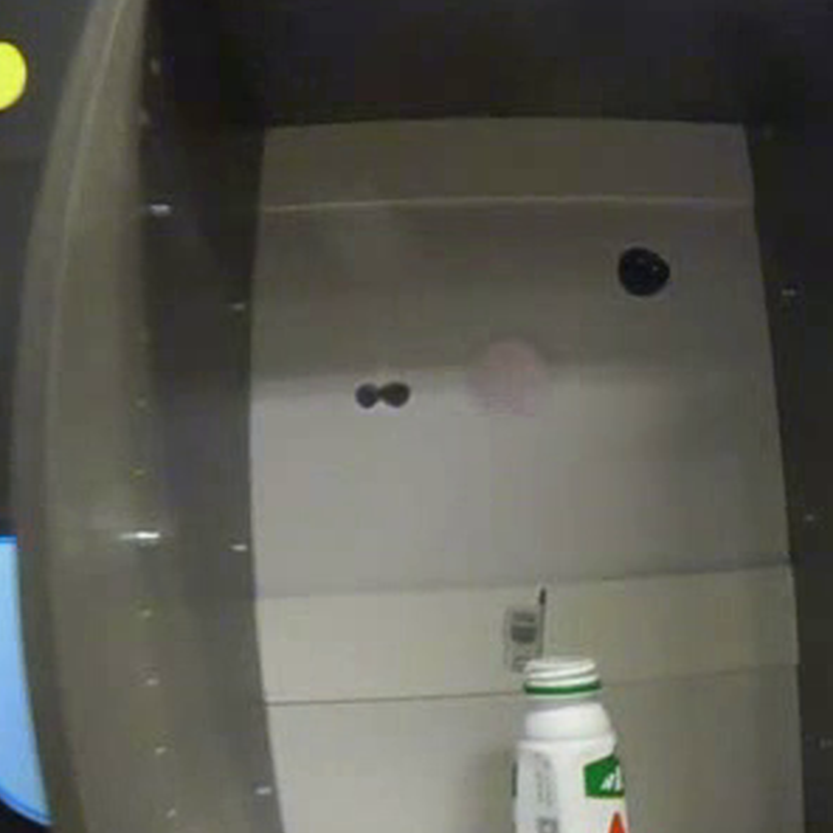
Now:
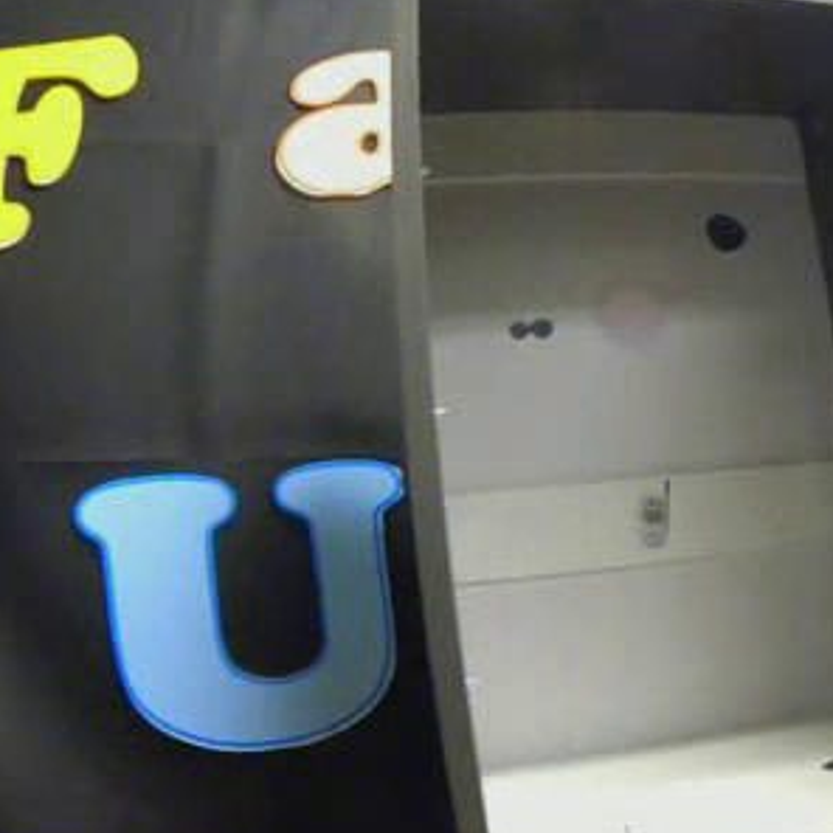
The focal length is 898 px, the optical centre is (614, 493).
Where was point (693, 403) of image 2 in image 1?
[586, 490]
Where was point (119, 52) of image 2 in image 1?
[8, 61]
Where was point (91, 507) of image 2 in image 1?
out of view
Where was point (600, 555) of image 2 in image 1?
[452, 677]
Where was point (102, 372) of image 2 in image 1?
out of view
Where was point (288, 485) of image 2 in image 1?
hidden
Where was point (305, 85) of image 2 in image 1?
hidden
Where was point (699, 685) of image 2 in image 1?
out of view
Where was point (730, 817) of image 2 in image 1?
out of view
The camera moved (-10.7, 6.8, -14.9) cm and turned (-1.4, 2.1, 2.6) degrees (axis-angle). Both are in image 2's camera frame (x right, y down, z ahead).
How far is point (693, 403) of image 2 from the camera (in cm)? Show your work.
In image 1: (586, 490)
Lens distortion: too large to triangulate
Estimated depth ≈ 72.8 cm
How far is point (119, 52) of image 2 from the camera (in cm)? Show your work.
In image 1: (8, 61)
Lens distortion: too large to triangulate
Estimated depth ≈ 79.8 cm
